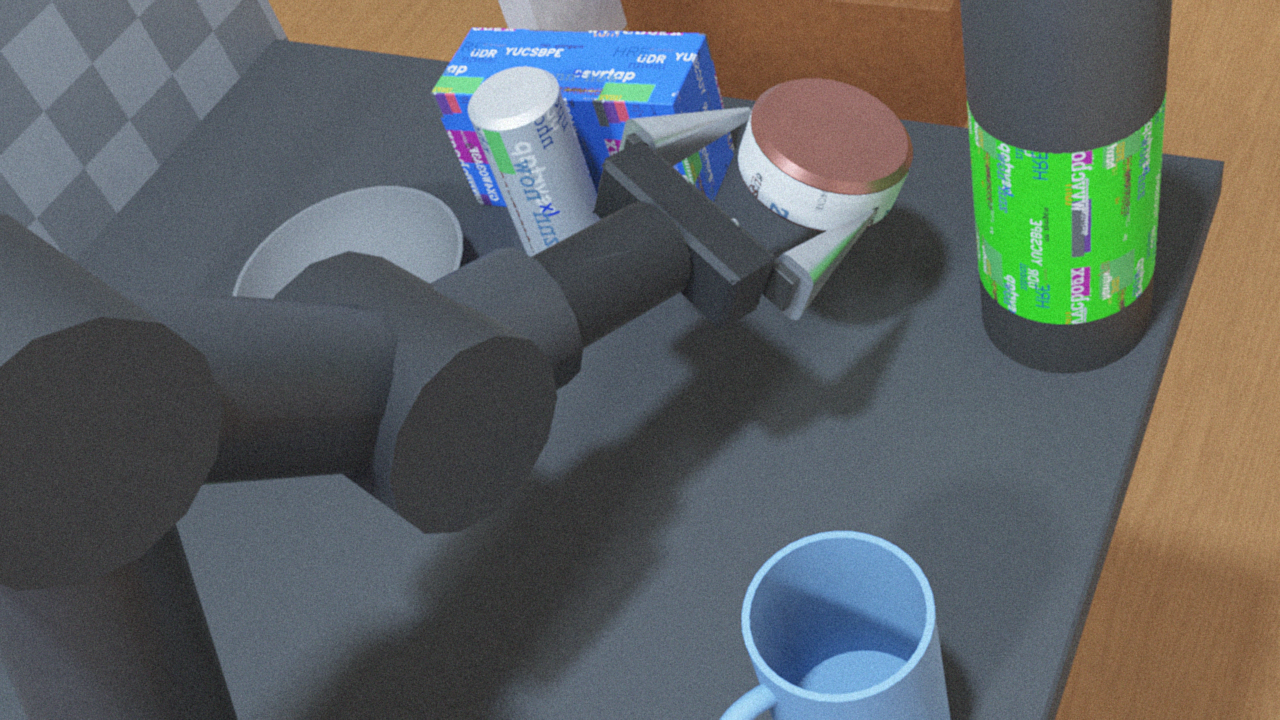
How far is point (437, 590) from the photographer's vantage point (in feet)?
2.380

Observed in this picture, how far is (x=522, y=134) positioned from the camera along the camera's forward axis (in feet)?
2.479

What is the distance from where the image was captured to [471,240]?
2.949ft

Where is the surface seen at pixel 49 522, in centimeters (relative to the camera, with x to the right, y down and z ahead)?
(-16.8, 4.6, 38.9)

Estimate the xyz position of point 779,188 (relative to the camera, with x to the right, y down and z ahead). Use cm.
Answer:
(6.9, -8.5, 67.9)

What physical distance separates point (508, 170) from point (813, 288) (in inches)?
8.84

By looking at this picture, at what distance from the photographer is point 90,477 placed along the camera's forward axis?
394mm

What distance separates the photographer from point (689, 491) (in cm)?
72.9

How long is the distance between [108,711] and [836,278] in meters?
0.481

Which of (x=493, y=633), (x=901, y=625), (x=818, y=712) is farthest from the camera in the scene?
(x=493, y=633)

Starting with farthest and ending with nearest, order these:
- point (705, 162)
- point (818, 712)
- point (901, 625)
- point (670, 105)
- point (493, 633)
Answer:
1. point (705, 162)
2. point (670, 105)
3. point (493, 633)
4. point (901, 625)
5. point (818, 712)

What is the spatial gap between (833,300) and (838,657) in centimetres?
23.0

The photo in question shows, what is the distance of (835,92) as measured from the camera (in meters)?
0.711

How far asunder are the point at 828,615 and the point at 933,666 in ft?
0.254

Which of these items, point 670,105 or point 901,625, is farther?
point 670,105

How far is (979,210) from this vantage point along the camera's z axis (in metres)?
0.679

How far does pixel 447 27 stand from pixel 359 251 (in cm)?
189.6

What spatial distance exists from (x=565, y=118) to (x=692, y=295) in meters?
0.183

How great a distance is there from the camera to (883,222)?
0.823 meters

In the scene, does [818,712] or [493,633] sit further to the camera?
[493,633]

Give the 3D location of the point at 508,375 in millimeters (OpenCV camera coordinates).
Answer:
(-51, 6, 537)

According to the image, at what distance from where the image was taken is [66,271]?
405 millimetres
